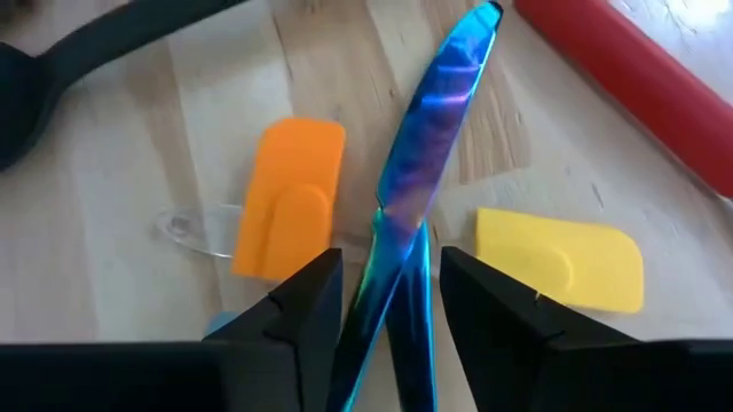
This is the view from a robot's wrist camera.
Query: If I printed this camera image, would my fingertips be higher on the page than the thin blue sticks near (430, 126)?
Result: no
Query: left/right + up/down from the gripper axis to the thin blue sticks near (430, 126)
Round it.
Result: right by 1 cm; up by 4 cm
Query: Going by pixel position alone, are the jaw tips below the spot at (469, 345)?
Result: no
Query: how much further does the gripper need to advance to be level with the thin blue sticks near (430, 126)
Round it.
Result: approx. 3 cm
